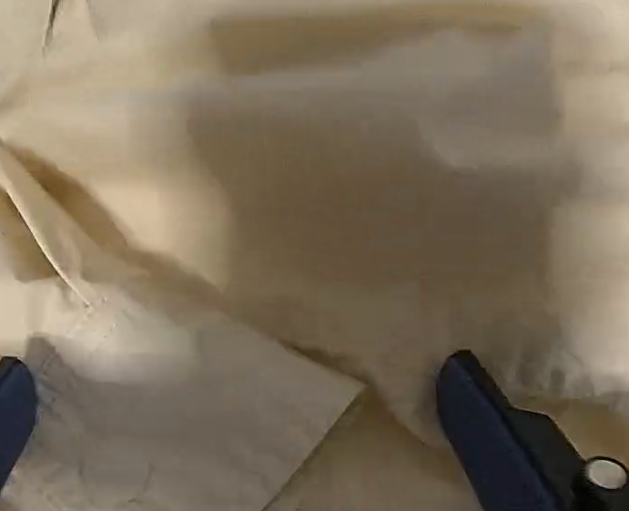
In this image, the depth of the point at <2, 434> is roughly 3 inches.
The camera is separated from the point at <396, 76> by 5 inches.
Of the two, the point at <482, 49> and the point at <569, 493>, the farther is the point at <482, 49>.
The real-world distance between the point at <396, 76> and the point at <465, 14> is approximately 1 inch.
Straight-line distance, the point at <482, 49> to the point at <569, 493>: 4 inches.
